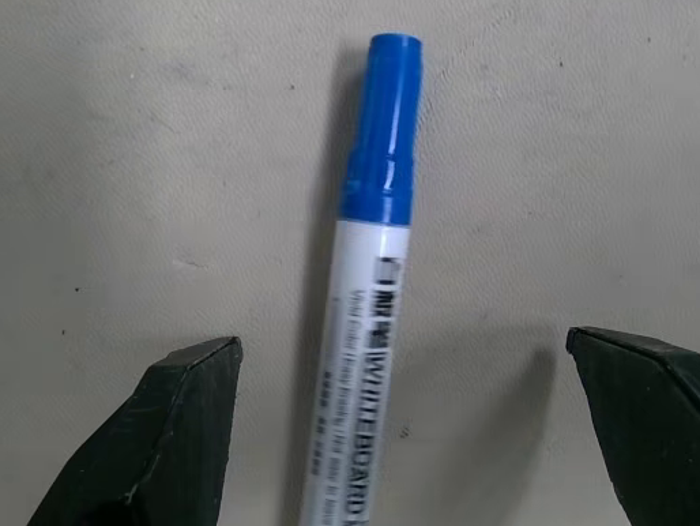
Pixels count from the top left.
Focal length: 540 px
Operator: The blue-capped marker at 362,368 and the spot at 633,203: distance?
Robot: approximately 6.4 cm
Operator: dist the spot at 93,326 to the spot at 40,349?
Robot: approximately 1.2 cm
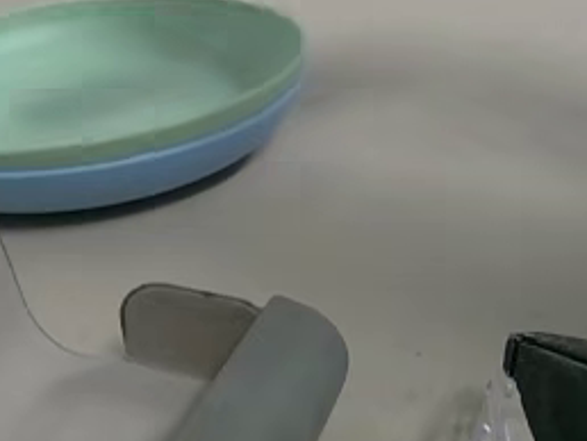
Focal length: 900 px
Operator: The spot at 105,408 and the light blue plate at 32,185: distance?
Robot: approximately 10.1 cm
Operator: dist the spot at 146,205 to the spot at 242,276?
Robot: approximately 5.6 cm
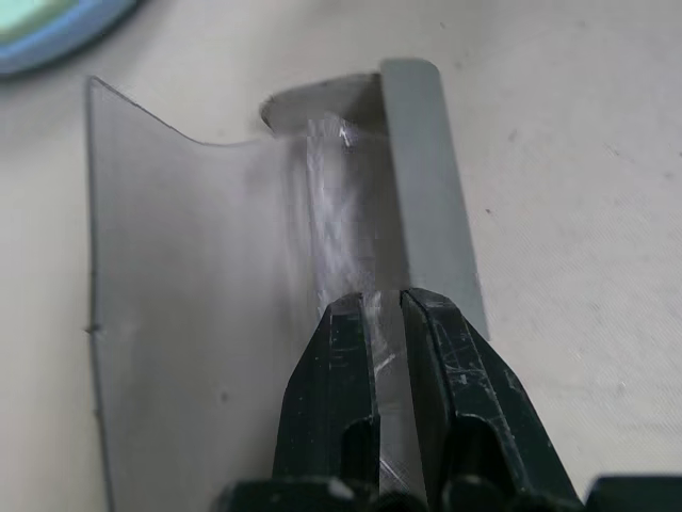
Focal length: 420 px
Operator: The spot at 308,52 and the spot at 424,50: distance?
Robot: approximately 4.2 cm
Operator: dist the spot at 662,322 to the spot at 357,152?
Robot: approximately 11.0 cm
